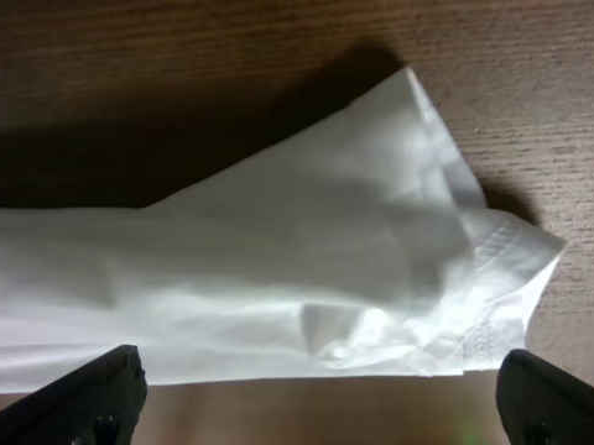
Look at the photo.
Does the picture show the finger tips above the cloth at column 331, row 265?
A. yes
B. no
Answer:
B
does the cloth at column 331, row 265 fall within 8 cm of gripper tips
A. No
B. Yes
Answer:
B
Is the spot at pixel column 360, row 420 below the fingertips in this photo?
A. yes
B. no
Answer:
A
